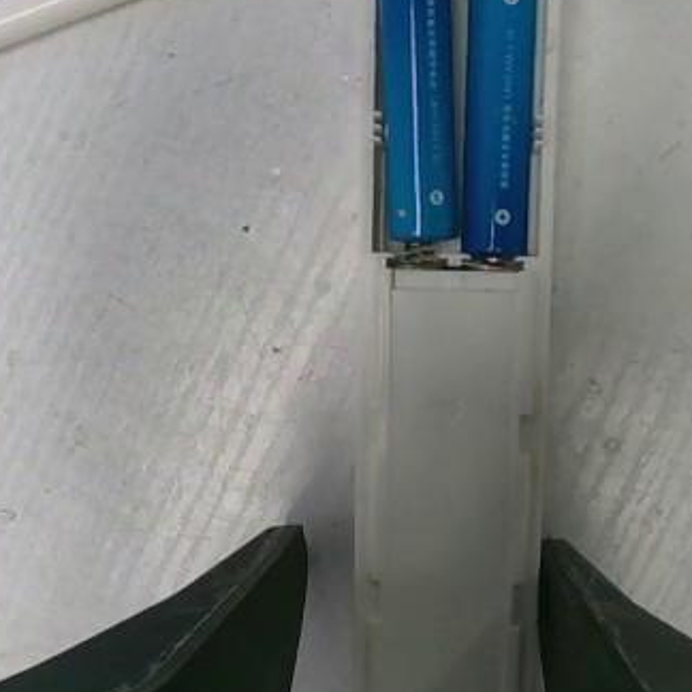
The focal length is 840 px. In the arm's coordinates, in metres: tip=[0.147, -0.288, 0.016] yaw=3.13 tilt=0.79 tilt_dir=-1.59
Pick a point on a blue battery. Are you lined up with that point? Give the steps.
Blue battery: at (419, 197)
Spot straight below the gripper: (417, 555)
Gap right in the image: about 0.000 m
Gap up in the image: about 0.057 m
Image right, in the arm's axes = (cos(yaw), sin(yaw)) = (cos(3.13), sin(3.13)) = (-1.000, 0.012)
Image up, in the arm's axes = (-sin(yaw), cos(yaw)) = (-0.012, -1.000)
Move = gap right * image right + gap up * image up = 0.000 * (-1.000, 0.012) + 0.057 * (-0.012, -1.000) = (-0.001, -0.057) m
New position = tip + move = (0.147, -0.288) + (-0.001, -0.057) = (0.146, -0.345) m
Distance to move = sqrt((-0.001)^2 + (-0.057)^2) = 0.057 m
Lined up (within 0.02 m)? 0.057 >= 0.02, so no
